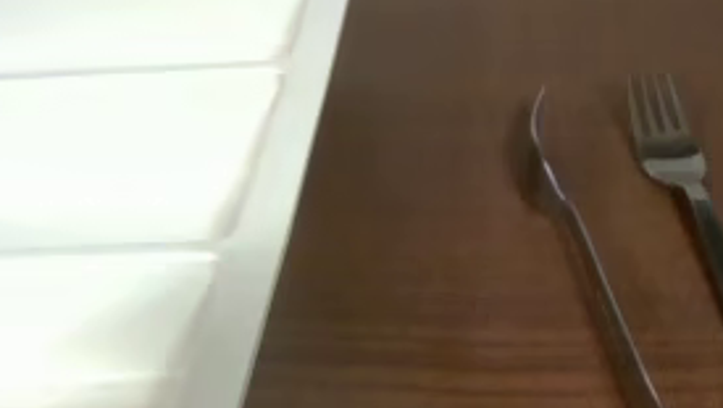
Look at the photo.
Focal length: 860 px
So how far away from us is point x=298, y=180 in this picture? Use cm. Depth: 33.1 centimeters.
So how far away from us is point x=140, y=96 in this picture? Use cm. Depth: 36.9 centimeters.
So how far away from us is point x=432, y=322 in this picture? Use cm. Depth: 32.4 centimeters.
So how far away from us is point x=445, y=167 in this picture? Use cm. Depth: 39.2 centimeters.
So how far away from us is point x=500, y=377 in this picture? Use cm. Depth: 29.8 centimeters.
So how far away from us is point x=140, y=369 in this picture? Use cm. Depth: 32.0 centimeters.
